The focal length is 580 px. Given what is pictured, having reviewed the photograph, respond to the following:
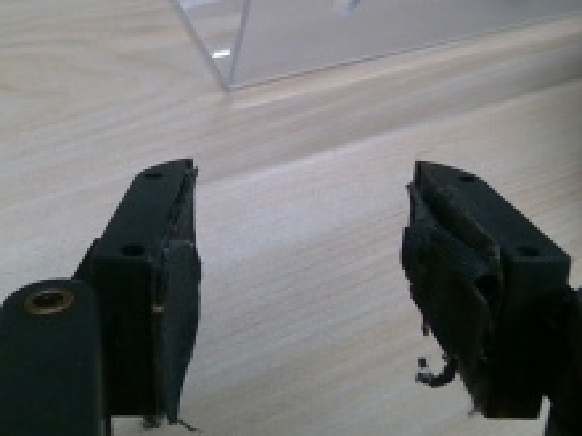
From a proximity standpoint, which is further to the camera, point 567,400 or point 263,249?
point 263,249

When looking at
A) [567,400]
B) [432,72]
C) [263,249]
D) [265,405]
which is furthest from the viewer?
[432,72]

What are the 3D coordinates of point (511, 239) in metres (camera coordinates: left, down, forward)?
(-0.030, 0.003, 0.080)

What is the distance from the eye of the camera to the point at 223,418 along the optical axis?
0.138 metres

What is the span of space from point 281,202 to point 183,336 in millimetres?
90

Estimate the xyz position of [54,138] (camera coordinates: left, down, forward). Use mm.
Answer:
(71, -24, 166)

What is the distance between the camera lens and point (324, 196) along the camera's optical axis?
0.179 m

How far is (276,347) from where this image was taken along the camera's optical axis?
0.150m

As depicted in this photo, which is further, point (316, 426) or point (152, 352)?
point (316, 426)

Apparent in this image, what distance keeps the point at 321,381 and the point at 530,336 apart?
7.8cm

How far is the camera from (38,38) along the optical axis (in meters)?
0.185

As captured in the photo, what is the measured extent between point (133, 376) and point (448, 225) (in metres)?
0.054

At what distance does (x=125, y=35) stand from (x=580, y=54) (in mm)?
194

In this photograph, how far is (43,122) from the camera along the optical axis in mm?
168

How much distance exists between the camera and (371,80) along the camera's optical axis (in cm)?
21.2

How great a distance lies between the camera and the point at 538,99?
0.754 ft

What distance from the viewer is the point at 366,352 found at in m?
0.156

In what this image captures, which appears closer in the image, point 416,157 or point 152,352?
point 152,352

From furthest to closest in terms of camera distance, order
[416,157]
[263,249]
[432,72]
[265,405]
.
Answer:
[432,72] > [416,157] > [263,249] > [265,405]

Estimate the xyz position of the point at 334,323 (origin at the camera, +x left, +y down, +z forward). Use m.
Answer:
(-0.011, 0.028, 0.158)

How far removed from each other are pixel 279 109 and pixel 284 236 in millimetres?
49

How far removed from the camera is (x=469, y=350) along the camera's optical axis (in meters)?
0.086

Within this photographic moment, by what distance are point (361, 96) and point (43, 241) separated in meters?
0.118
